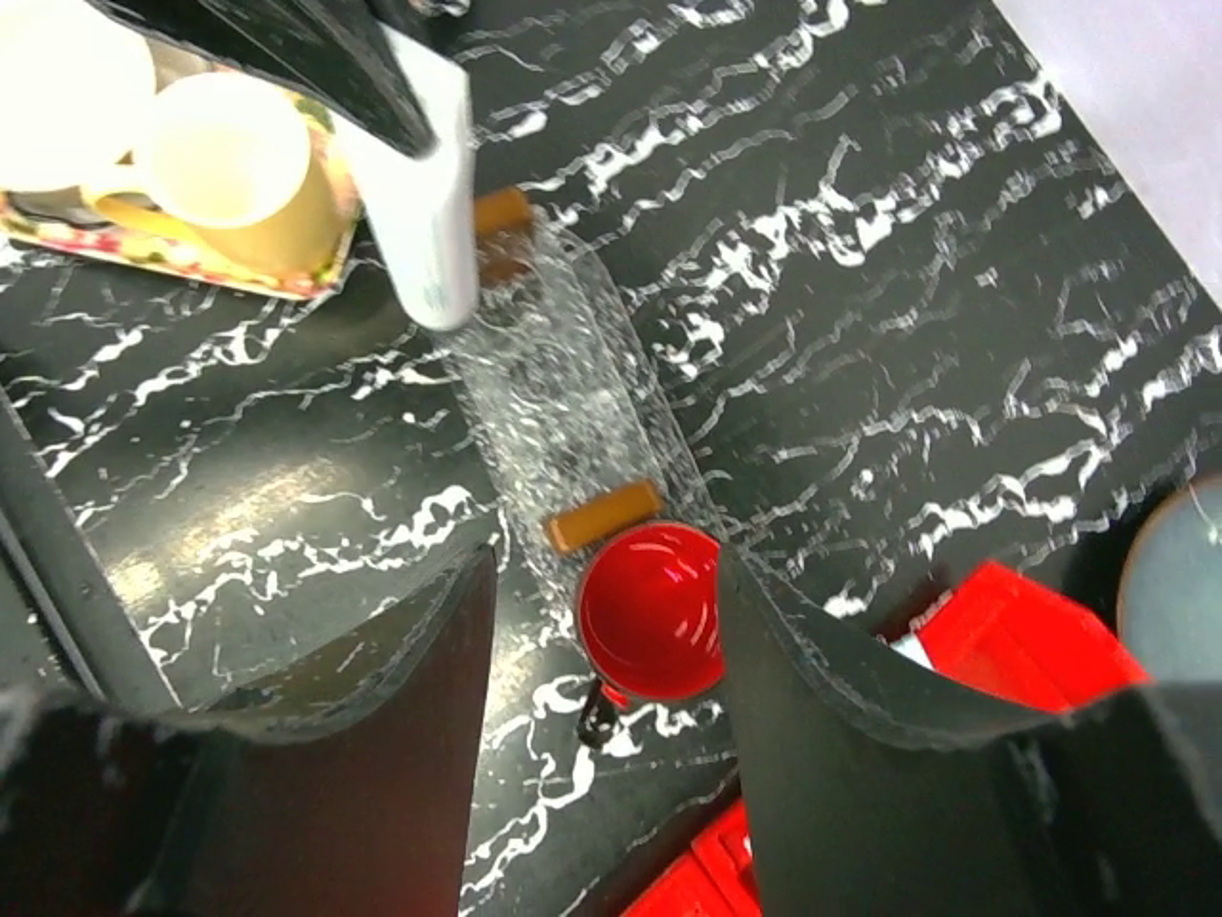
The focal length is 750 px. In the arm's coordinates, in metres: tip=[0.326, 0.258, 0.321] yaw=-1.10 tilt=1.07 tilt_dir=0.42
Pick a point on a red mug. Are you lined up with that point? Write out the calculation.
Red mug: pixel (646, 593)
Where the gripper would land, going straight down: (578, 593)
Offset right in the picture ≈ 0.040 m
Offset up in the picture ≈ 0.001 m
Picture right, in the arm's axes = (cos(yaw), sin(yaw)) = (cos(-1.10), sin(-1.10)) = (0.454, -0.891)
Picture up, in the arm's axes = (-sin(yaw), cos(yaw)) = (0.891, 0.454)
Move = offset right × picture right + offset up × picture up = 0.040 × (0.454, -0.891) + 0.001 × (0.891, 0.454) = (0.019, -0.035) m
Target = tip + move = (0.326, 0.258) + (0.019, -0.035) = (0.345, 0.223) m
Distance to move = √(0.019² + (-0.035)²) = 0.040 m
Lined up (within 0.02 m)? 0.040 ≥ 0.02, so no
